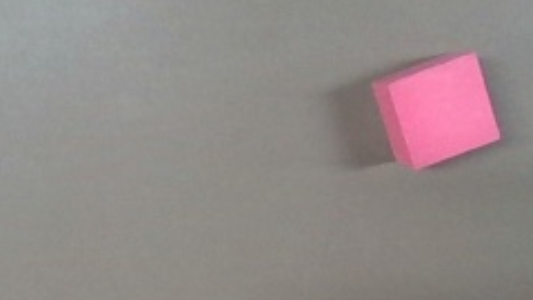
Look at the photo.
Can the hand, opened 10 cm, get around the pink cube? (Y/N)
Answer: Y.
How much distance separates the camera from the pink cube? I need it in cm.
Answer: 55.2
